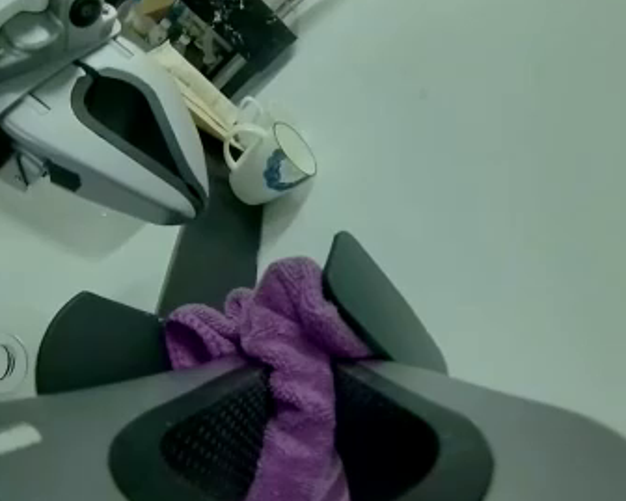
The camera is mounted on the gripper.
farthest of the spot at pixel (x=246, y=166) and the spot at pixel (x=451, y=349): The spot at pixel (x=246, y=166).
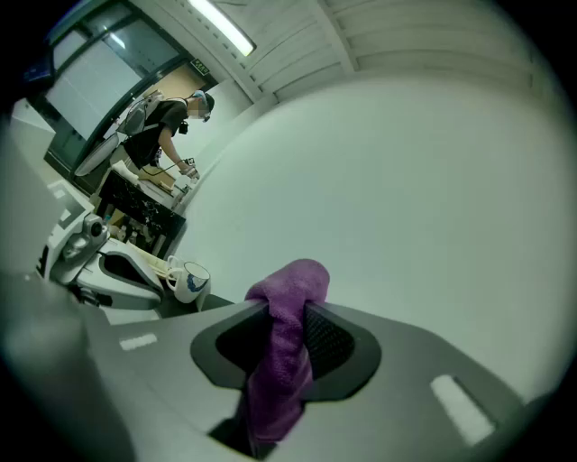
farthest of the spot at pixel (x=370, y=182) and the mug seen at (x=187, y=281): The mug seen at (x=187, y=281).
